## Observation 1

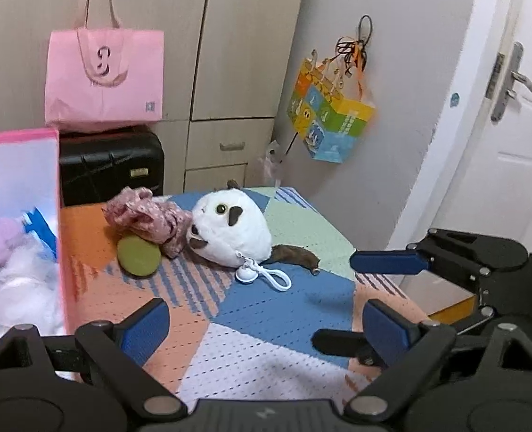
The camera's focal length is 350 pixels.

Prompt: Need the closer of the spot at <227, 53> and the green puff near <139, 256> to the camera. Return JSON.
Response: {"answer": "green puff near <139, 256>"}

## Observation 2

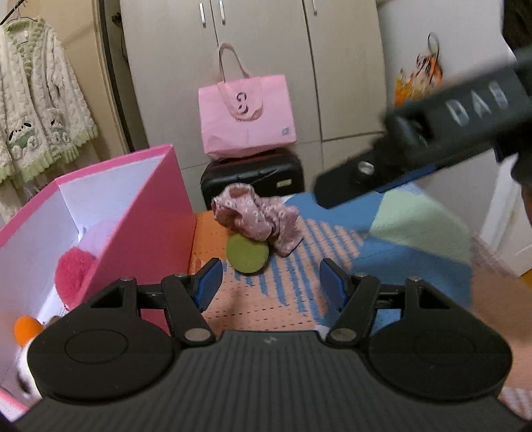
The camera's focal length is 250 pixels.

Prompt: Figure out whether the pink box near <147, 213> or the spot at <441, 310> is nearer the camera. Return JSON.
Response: {"answer": "spot at <441, 310>"}

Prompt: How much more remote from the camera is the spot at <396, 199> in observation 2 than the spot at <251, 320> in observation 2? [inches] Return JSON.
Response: {"answer_in": 4.7}

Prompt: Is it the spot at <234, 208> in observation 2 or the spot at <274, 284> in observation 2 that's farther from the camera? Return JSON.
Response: {"answer": "spot at <274, 284> in observation 2"}

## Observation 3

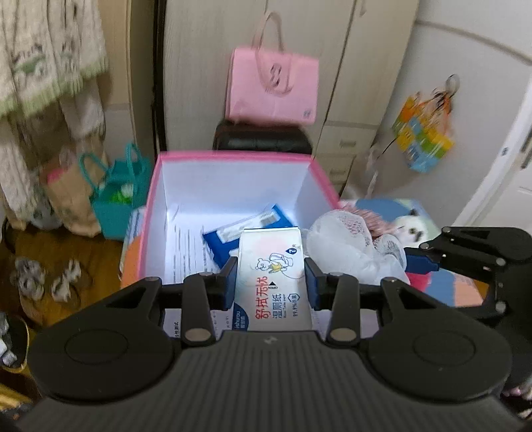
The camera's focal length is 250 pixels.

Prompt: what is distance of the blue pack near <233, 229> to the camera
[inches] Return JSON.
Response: {"answer_in": 13.2}

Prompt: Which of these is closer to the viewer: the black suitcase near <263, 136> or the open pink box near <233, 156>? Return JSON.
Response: {"answer": "open pink box"}

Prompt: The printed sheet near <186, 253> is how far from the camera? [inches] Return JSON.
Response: {"answer_in": 12.3}

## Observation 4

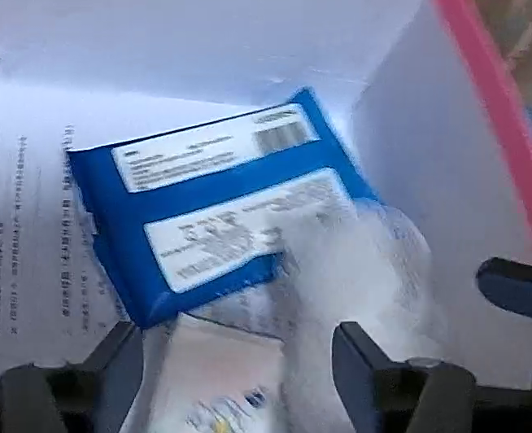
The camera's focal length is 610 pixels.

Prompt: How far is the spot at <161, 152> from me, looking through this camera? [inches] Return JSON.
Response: {"answer_in": 9.9}

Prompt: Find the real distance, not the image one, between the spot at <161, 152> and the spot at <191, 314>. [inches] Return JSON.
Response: {"answer_in": 2.7}

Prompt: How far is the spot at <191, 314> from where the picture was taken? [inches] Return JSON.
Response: {"answer_in": 9.5}

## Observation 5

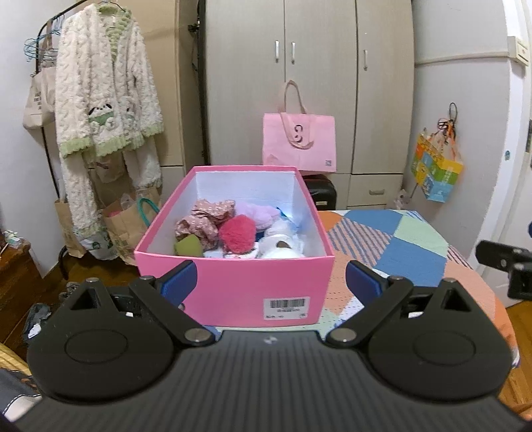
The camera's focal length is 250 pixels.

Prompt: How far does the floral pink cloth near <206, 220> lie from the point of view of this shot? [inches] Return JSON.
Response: {"answer_in": 14.1}

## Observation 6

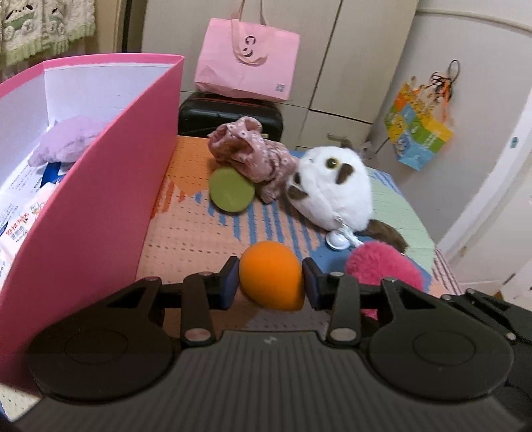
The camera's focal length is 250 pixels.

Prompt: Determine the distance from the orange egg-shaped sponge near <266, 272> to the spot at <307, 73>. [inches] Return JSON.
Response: {"answer_in": 36.7}

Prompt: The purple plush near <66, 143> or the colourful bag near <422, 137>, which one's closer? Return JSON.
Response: {"answer": "purple plush"}

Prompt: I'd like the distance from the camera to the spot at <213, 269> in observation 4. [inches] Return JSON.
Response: {"answer_in": 9.3}

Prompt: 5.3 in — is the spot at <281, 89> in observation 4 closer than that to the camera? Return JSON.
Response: {"answer": false}

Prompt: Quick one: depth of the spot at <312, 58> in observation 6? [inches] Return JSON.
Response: {"answer_in": 32.6}

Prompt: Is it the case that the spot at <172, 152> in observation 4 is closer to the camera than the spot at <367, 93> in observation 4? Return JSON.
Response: {"answer": true}

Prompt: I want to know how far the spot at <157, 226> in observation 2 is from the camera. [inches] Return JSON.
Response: {"answer_in": 7.3}

